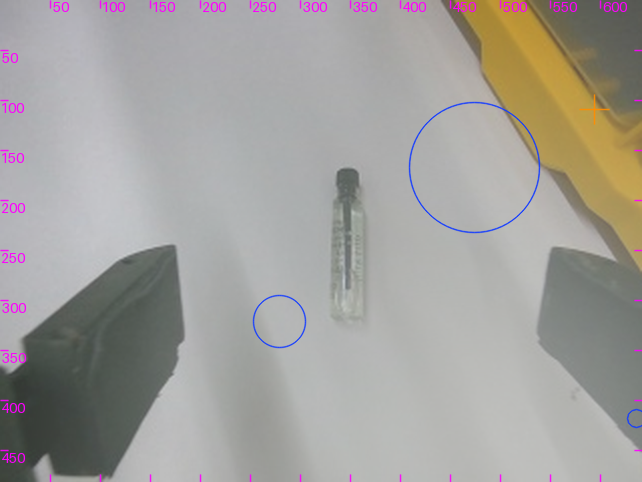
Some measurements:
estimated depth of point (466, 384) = 13.6 centimeters
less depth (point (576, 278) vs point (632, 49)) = point (576, 278)
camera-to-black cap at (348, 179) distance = 15.0 centimeters
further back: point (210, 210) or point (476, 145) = point (476, 145)
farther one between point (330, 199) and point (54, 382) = point (330, 199)
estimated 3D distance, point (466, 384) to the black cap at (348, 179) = 7.7 centimeters
